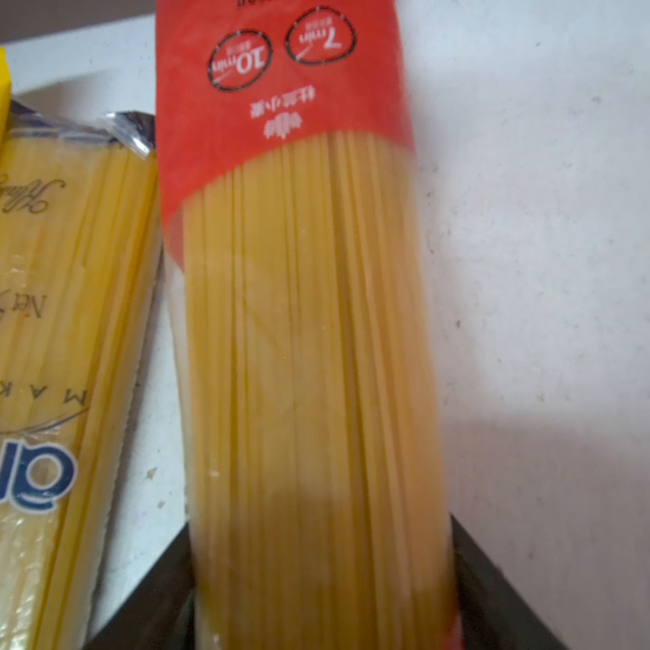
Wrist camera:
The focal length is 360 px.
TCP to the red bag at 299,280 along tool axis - 0.016 m
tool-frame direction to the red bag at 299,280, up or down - up
